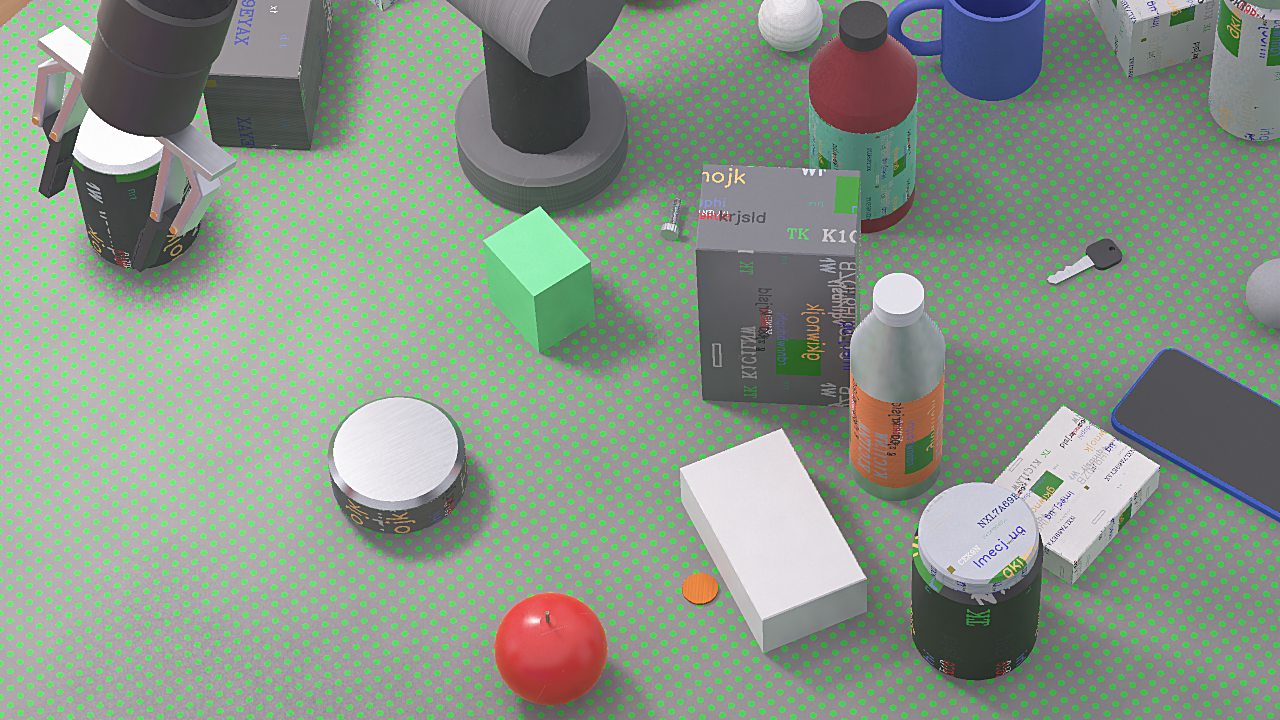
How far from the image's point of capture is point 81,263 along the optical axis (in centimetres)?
285.0

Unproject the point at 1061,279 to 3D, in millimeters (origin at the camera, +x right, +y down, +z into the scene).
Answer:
(269, -51, 2810)

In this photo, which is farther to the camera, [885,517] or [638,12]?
[638,12]

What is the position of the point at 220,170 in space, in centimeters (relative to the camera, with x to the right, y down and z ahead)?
(-23.7, -10.7, 248.6)

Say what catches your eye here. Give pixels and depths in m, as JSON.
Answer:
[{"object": "jar", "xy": [976, 581], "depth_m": 2.556}, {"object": "coin", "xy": [700, 588], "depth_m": 2.688}]

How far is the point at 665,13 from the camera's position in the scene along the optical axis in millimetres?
2950

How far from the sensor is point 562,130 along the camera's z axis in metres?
2.828

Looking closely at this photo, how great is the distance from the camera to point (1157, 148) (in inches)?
113.00

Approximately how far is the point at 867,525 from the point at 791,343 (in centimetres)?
12.1

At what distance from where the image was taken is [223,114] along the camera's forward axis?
287.0 centimetres

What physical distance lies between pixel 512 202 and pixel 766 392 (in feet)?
0.734

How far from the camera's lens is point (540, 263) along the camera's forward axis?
275.9 cm

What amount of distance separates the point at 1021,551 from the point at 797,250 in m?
0.229

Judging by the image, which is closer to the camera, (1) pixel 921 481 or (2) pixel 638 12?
(1) pixel 921 481

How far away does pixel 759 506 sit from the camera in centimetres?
267.7

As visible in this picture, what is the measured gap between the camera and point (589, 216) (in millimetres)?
2856

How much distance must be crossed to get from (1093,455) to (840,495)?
0.518 feet
